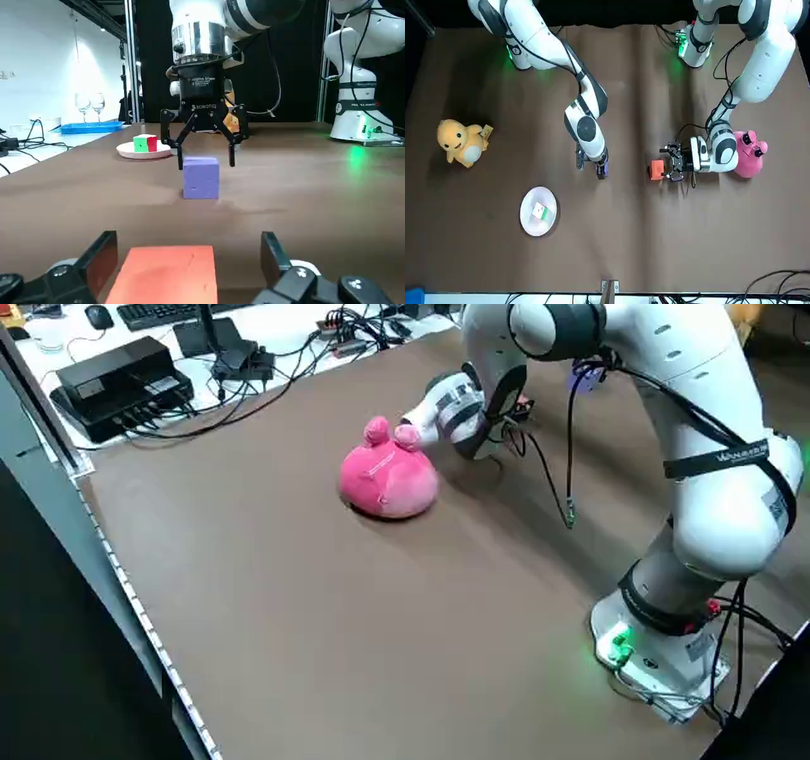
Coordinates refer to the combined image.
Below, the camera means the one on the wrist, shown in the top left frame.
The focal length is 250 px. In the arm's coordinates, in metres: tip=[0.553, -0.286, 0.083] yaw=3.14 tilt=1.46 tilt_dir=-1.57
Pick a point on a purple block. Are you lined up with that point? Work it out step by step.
Purple block: at (201, 178)
Where the gripper would land if lowered vertically: (192, 267)
Offset right in the picture ≈ 0.000 m
Offset up in the picture ≈ 0.250 m
Picture right, in the arm's axes = (cos(yaw), sin(yaw)) = (cos(3.14), sin(3.14)) = (-1.000, 0.002)
Picture up, in the arm's axes = (-sin(yaw), cos(yaw)) = (-0.002, -1.000)
Move = offset right × picture right + offset up × picture up = 0.000 × (-1.000, 0.002) + 0.250 × (-0.002, -1.000) = (-0.001, -0.250) m
New position = tip + move = (0.553, -0.286) + (-0.001, -0.250) = (0.552, -0.536) m
Length of the move = √((-0.001)² + (-0.250)²) = 0.250 m
Lined up (within 0.02 m)? 0.250 ≥ 0.02, so no
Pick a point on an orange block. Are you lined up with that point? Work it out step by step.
Orange block: at (165, 273)
Where the gripper would land if lowered vertically: (192, 267)
Offset right in the picture ≈ -0.017 m
Offset up in the picture ≈ -0.004 m
Picture right, in the arm's axes = (cos(yaw), sin(yaw)) = (cos(3.14), sin(3.14)) = (-1.000, 0.002)
Picture up, in the arm's axes = (-sin(yaw), cos(yaw)) = (-0.002, -1.000)
Move = offset right × picture right + offset up × picture up = -0.017 × (-1.000, 0.002) + (-0.004) × (-0.002, -1.000) = (0.017, 0.004) m
New position = tip + move = (0.553, -0.286) + (0.017, 0.004) = (0.570, -0.282) m
Length of the move = √(0.017² + 0.004²) = 0.017 m
Lined up (within 0.02 m)? 0.017 < 0.02, so yes
